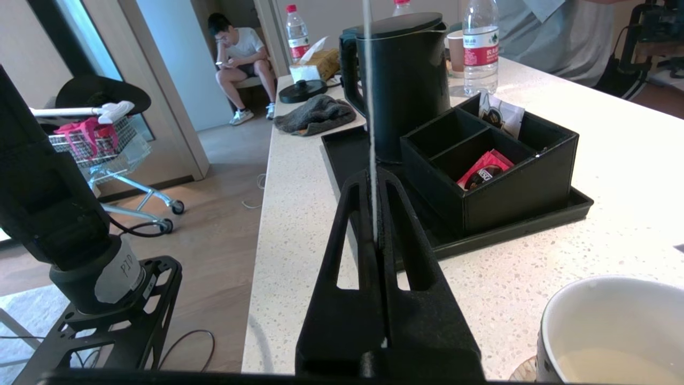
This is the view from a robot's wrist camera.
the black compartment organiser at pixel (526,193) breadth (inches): 7
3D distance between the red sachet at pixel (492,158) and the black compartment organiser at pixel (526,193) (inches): 2
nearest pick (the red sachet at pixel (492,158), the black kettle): red sachet
